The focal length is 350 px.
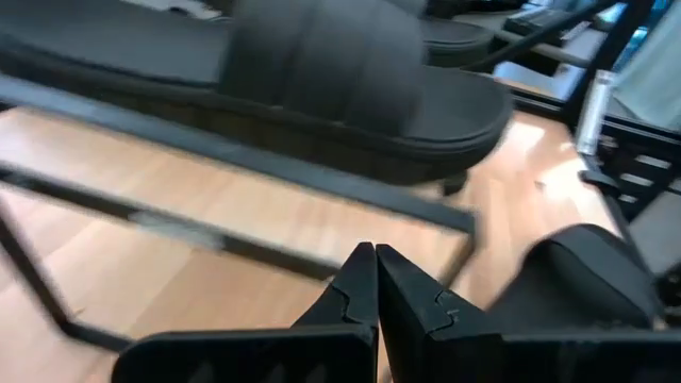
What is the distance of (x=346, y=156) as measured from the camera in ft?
0.555

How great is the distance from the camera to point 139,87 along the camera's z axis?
0.164 m

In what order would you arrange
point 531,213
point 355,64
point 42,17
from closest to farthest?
point 355,64 → point 42,17 → point 531,213

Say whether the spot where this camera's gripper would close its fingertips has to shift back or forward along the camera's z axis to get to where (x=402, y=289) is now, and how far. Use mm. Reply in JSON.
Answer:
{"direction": "back", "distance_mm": 36}

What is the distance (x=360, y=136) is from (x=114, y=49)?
0.134 meters

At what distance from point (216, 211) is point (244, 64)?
0.684 ft

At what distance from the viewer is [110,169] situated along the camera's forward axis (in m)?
0.347

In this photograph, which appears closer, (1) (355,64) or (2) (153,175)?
(1) (355,64)

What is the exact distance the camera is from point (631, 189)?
2.269 ft

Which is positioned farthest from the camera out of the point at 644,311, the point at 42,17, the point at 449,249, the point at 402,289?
the point at 449,249

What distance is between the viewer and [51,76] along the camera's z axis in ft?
0.546

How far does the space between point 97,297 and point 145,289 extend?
31 mm

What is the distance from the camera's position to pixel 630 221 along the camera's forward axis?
28.62 inches

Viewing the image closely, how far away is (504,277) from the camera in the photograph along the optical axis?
13.10 inches

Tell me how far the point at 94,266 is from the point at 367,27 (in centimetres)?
26.7

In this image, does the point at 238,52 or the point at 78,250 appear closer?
the point at 238,52

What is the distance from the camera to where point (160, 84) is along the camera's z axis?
16.4cm

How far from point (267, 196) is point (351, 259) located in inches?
11.12

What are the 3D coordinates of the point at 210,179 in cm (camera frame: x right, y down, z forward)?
(-14.1, -1.7, 36.4)

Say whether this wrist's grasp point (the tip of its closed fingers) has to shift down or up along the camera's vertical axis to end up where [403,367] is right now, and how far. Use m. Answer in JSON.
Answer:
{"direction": "down", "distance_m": 0.018}

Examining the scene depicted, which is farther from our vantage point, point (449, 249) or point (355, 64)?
point (449, 249)

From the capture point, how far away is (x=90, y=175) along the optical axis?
0.337 metres

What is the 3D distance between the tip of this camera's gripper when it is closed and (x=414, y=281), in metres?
0.033

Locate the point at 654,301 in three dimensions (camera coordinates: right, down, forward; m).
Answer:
(0.245, 0.084, 0.269)

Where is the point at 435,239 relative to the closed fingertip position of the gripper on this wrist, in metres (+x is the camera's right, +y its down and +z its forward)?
(0.085, 0.027, 0.245)

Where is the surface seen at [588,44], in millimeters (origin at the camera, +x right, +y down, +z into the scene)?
(469, -289, 651)

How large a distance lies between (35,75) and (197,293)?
0.557ft
